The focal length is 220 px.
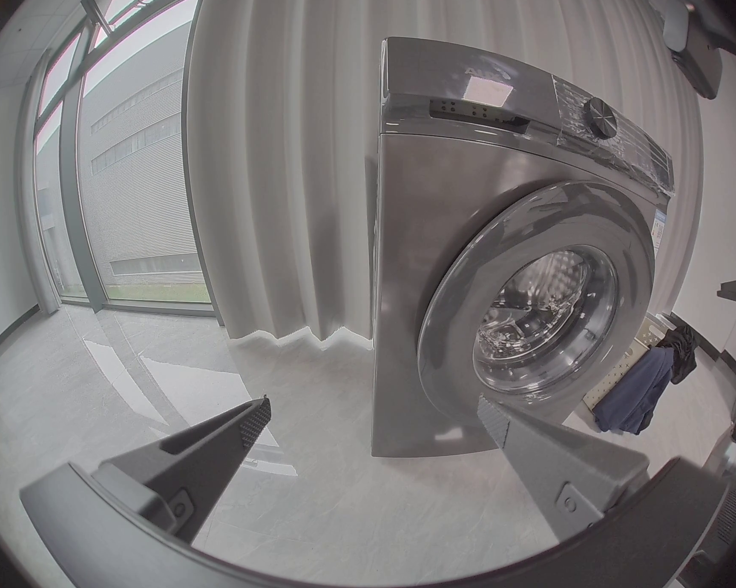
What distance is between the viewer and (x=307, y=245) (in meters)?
0.783

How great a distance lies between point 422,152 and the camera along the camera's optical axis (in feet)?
0.695

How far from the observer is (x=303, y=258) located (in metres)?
0.827

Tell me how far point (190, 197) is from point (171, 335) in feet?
2.492

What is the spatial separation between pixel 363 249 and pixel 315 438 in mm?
645

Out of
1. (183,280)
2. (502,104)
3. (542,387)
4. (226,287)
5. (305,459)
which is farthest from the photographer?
(183,280)

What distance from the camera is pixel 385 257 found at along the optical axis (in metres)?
0.274

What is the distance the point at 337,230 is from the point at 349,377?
1.826 feet

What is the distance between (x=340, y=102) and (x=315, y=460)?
110.0 centimetres

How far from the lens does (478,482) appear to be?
45.0 cm

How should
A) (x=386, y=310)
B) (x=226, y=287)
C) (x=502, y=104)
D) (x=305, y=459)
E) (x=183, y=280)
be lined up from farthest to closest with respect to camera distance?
(x=183, y=280) > (x=226, y=287) > (x=305, y=459) > (x=386, y=310) > (x=502, y=104)

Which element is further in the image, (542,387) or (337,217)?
(337,217)

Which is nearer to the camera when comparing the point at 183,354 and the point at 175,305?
the point at 183,354

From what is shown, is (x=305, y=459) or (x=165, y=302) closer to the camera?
(x=305, y=459)

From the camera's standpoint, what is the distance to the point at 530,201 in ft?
0.662

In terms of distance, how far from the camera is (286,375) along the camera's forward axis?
81.7 centimetres

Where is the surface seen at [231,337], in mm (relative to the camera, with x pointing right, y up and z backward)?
(-648, -209, -945)

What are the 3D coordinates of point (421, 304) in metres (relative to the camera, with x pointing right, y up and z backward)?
(0.073, -0.014, -0.301)

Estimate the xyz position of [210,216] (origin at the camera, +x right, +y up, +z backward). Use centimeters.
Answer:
(-60.0, 29.2, -71.2)

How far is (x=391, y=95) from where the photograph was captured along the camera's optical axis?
0.178m

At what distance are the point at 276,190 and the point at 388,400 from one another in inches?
29.67

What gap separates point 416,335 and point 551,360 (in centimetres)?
34.4

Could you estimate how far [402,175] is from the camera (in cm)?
22.6
